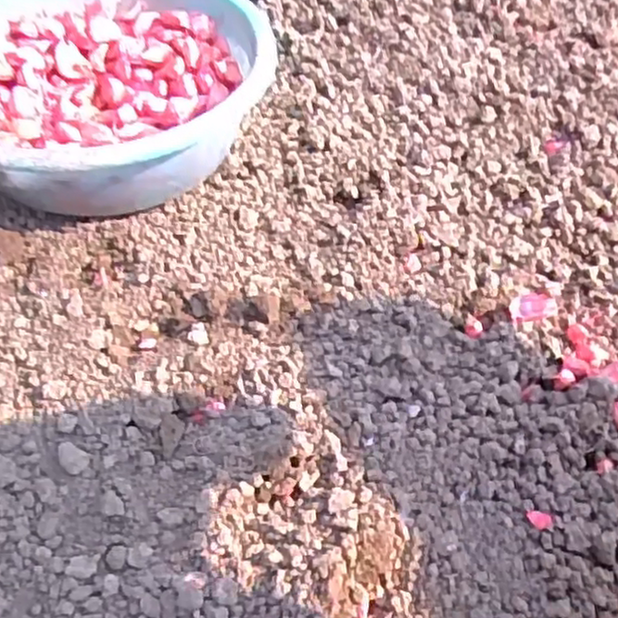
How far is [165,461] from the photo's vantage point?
1.712 ft

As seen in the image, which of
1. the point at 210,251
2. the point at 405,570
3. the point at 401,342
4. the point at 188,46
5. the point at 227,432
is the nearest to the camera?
the point at 405,570

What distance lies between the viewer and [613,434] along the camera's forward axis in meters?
0.528

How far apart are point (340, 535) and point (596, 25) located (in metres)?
0.774

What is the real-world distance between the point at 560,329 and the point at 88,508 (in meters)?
0.402

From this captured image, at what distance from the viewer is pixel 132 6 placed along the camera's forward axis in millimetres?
780

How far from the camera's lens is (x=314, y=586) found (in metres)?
0.453

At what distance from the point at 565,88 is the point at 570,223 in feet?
0.735

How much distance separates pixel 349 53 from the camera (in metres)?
0.881

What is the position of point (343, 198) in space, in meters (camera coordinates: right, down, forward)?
(0.035, -0.107, 0.715)

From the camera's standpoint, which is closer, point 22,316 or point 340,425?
point 340,425

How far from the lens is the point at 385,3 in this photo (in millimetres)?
944

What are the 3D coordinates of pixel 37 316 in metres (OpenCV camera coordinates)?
(-0.222, 0.008, 0.608)

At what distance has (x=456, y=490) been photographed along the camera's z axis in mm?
511

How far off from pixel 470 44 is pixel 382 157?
26.2 centimetres

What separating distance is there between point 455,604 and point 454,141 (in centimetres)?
48.6

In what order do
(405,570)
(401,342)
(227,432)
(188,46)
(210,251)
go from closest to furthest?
(405,570)
(227,432)
(401,342)
(210,251)
(188,46)

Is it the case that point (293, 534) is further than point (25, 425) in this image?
No

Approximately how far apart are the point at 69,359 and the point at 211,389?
4.60 inches

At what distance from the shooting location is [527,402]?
1.841 ft

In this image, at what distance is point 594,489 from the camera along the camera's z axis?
510mm

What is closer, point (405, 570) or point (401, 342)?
point (405, 570)

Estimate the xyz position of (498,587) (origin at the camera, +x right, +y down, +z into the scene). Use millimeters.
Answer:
(130, 191, 467)
